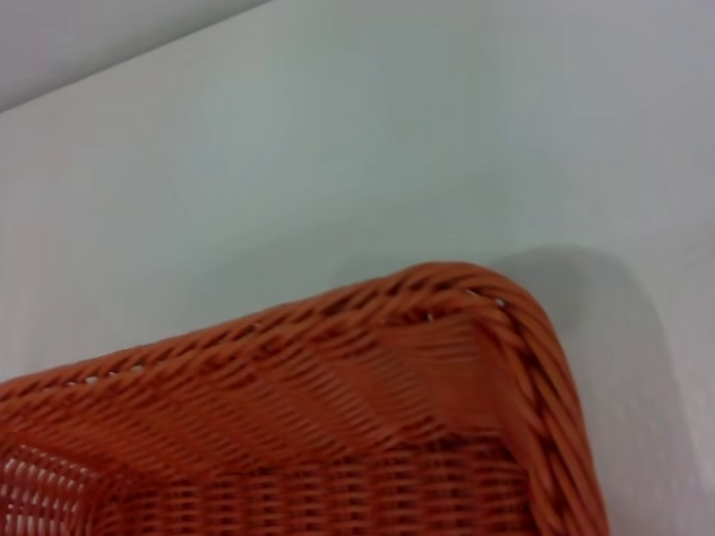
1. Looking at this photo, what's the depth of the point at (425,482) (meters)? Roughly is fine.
0.28 m
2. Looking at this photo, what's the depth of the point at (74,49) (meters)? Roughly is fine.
0.47 m
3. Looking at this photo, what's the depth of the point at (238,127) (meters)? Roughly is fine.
0.41 m
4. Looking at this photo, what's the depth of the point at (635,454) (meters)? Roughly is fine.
0.25 m
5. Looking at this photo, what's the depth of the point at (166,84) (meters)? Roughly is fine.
0.45 m
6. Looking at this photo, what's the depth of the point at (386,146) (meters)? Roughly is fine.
0.35 m
